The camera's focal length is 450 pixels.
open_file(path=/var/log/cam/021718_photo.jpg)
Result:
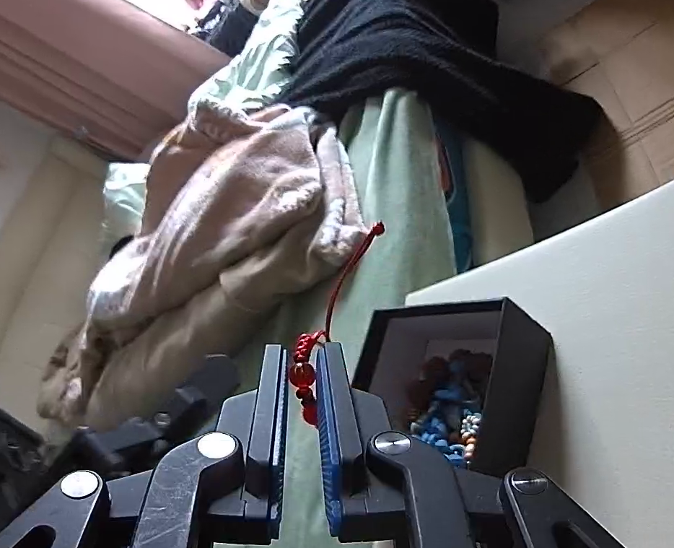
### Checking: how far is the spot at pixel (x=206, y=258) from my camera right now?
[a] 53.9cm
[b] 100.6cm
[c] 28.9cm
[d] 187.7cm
[a] 53.9cm

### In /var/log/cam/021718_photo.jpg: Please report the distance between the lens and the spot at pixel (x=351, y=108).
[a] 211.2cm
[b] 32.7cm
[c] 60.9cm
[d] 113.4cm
[c] 60.9cm

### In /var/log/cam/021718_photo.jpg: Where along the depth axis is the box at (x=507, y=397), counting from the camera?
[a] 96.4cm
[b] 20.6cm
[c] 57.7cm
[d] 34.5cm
[b] 20.6cm

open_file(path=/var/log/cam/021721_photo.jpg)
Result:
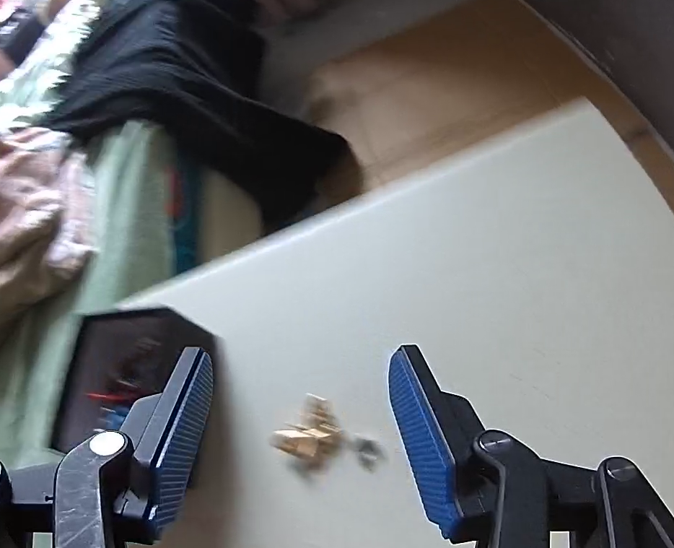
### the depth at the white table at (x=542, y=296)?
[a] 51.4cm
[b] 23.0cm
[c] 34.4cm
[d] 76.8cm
[b] 23.0cm

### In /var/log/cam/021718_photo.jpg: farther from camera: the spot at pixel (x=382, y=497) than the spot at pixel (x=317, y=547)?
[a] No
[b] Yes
[a] No

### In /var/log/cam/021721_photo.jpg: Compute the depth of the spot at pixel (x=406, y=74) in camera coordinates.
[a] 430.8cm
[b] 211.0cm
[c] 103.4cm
[c] 103.4cm

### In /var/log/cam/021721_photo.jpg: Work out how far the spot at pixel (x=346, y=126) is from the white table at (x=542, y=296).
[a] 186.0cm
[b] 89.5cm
[b] 89.5cm

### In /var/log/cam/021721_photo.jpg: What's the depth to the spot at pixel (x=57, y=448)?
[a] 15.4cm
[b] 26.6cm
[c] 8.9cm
[b] 26.6cm

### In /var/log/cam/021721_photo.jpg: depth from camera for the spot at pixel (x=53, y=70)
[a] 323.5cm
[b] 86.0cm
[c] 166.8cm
[b] 86.0cm

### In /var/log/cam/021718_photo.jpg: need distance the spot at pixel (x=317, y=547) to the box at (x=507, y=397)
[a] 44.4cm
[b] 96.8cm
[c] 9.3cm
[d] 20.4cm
[d] 20.4cm

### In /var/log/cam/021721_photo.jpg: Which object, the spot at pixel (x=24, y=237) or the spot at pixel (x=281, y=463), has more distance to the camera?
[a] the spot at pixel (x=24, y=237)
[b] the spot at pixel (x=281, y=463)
[a] the spot at pixel (x=24, y=237)

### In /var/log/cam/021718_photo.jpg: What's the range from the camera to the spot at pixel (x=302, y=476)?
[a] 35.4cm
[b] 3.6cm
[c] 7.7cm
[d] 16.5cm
[a] 35.4cm

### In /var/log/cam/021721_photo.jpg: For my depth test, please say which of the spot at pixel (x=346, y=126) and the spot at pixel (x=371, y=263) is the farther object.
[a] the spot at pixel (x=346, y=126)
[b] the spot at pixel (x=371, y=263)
[a] the spot at pixel (x=346, y=126)

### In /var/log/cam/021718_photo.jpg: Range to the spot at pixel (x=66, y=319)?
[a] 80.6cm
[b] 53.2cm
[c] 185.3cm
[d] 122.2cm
[c] 185.3cm

